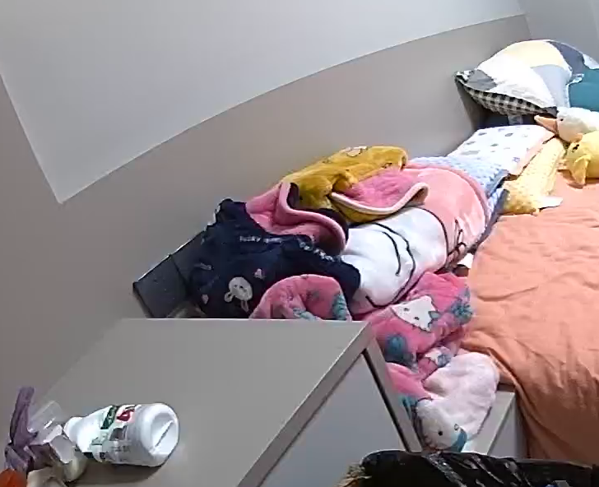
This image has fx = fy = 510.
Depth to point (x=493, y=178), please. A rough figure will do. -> 123 centimeters.
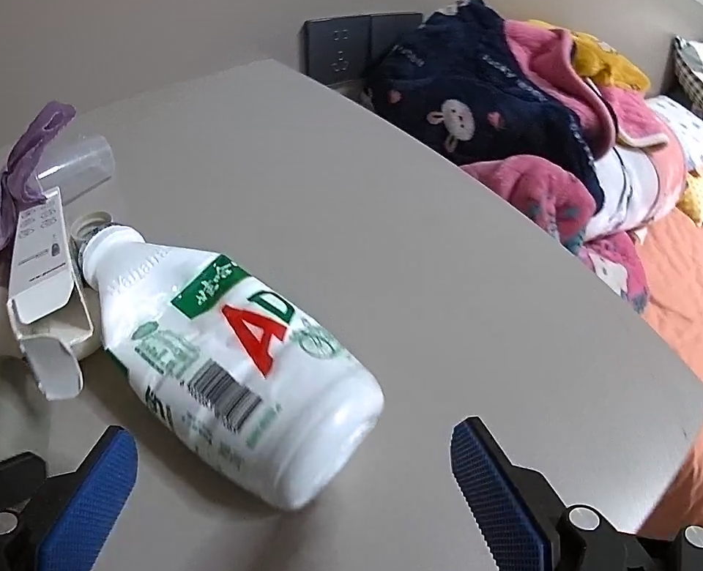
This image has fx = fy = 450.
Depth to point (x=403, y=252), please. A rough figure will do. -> 23 centimeters.
